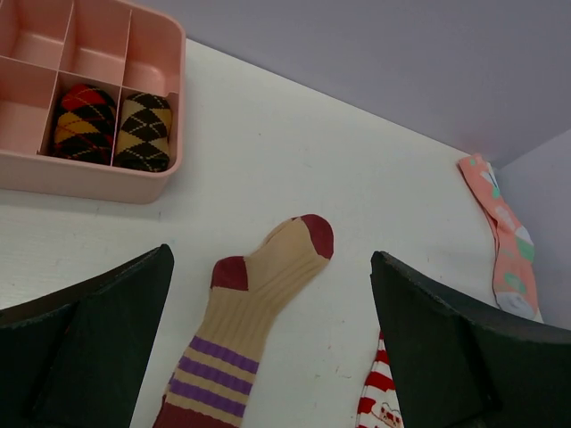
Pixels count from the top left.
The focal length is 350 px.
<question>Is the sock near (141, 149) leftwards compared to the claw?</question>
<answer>Yes</answer>
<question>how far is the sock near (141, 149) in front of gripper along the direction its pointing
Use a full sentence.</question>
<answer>Counting only the direction the gripper points, the sock near (141, 149) is ahead of the jaw tips by 19.7 centimeters.</answer>
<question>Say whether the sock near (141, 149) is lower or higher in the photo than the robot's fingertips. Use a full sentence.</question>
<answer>The sock near (141, 149) is higher in the photo.</answer>
